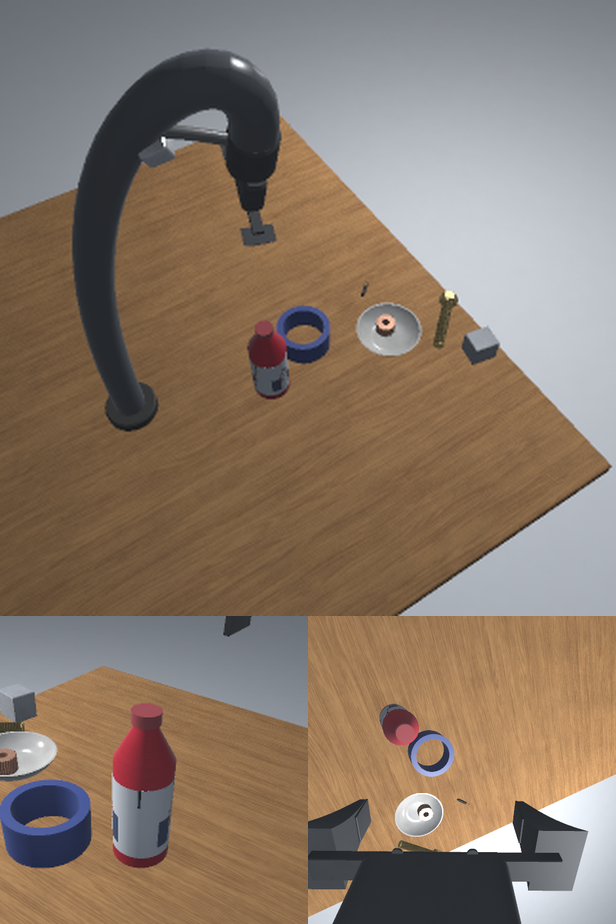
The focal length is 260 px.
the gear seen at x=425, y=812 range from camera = 66.6 centimeters
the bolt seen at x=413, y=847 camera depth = 66.8 centimeters
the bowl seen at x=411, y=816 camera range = 65.9 centimeters
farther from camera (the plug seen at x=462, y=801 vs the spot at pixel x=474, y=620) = the plug seen at x=462, y=801
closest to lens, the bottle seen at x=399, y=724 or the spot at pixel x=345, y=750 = the bottle seen at x=399, y=724
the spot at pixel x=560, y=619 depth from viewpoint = 63.1 centimeters
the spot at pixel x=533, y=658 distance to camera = 63.8 centimeters
